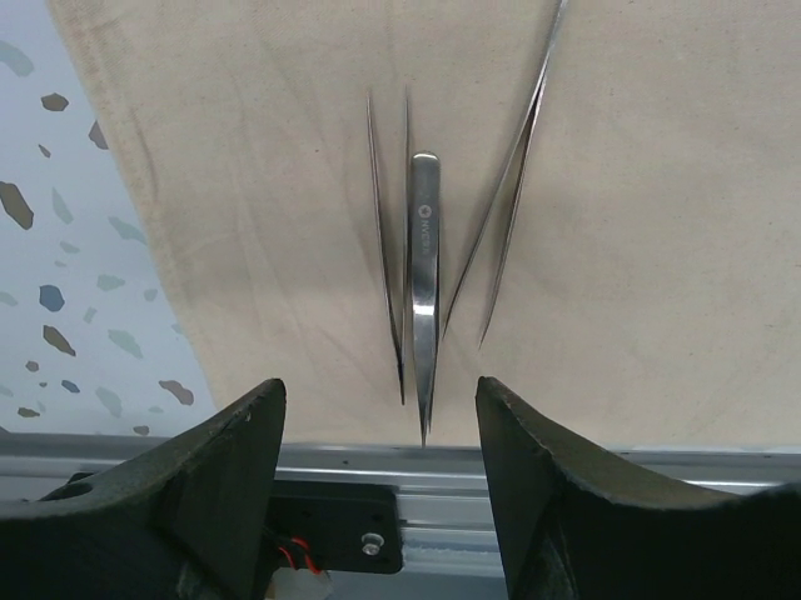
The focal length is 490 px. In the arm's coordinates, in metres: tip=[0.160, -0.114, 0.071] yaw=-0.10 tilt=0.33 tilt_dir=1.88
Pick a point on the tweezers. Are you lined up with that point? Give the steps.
Tweezers: pixel (423, 275)
Going straight down, the gripper lands at: (405, 292)
Offset right in the picture ~ 0.007 m
Offset up in the picture ~ 0.009 m
Picture right, in the arm's axes = (cos(yaw), sin(yaw)) = (cos(-0.10), sin(-0.10)) = (0.995, -0.100)
Picture up, in the arm's axes = (-sin(yaw), cos(yaw)) = (0.100, 0.995)
Move = offset right * picture right + offset up * picture up = 0.007 * (0.995, -0.100) + 0.009 * (0.100, 0.995) = (0.008, 0.008) m
Target = tip + move = (0.160, -0.114) + (0.008, 0.008) = (0.168, -0.106) m
Length of the move = sqrt(0.008**2 + 0.008**2) = 0.011 m
Lined up (within 0.02 m)? 0.011 < 0.02, so yes
